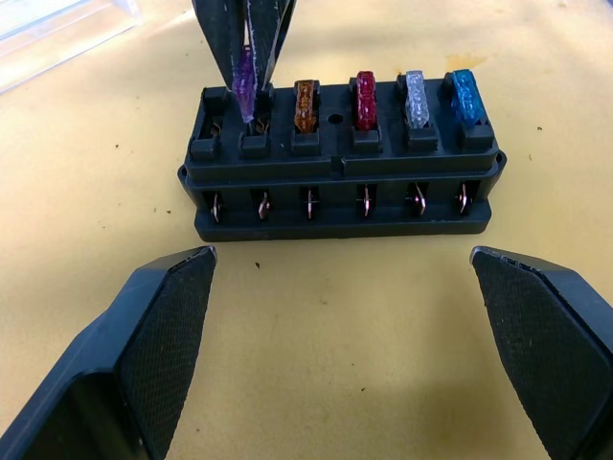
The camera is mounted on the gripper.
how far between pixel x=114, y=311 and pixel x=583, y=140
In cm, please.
Approx. 16.0 cm
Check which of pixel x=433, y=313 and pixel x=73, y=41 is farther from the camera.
Pixel x=73, y=41
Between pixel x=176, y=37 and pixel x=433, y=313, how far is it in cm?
Approx. 19.1 cm
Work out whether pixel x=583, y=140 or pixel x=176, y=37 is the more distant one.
Pixel x=176, y=37
